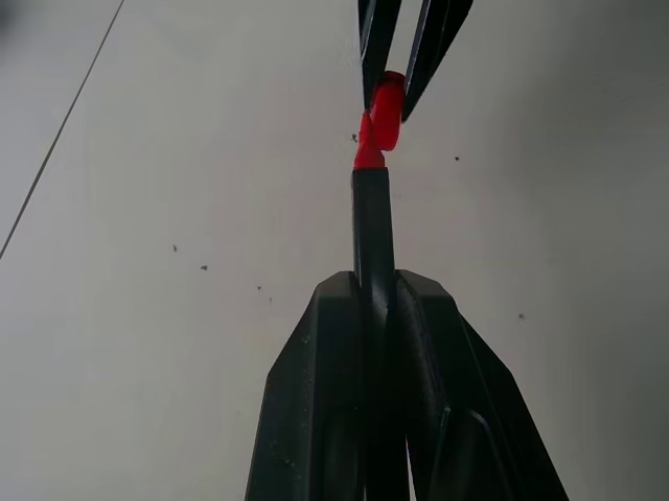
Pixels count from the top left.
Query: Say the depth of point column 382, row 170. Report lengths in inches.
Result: About 4.0 inches from the camera.
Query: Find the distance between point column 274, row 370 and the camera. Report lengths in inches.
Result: 2.6 inches.
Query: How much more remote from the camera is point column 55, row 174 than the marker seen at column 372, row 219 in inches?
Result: Approximately 4.2 inches.
